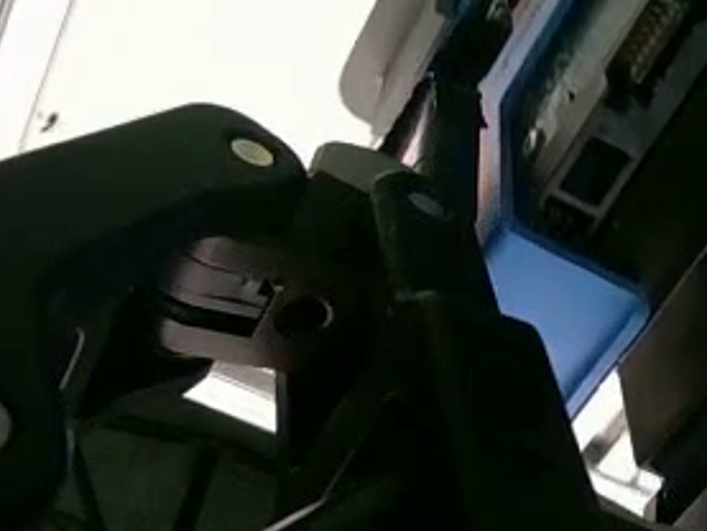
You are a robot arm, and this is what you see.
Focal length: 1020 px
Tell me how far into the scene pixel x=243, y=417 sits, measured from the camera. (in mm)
335 mm or so.
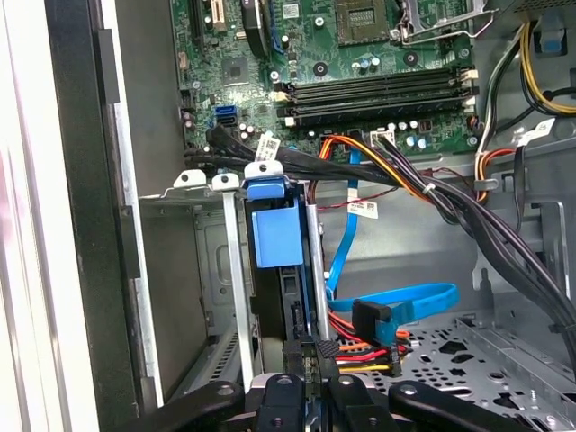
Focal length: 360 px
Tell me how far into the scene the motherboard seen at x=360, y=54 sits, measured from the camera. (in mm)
297 mm or so.
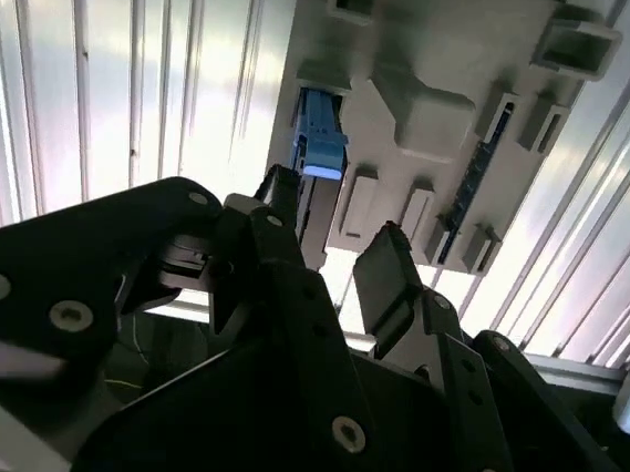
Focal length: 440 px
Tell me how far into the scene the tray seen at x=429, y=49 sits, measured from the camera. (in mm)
310 mm or so.
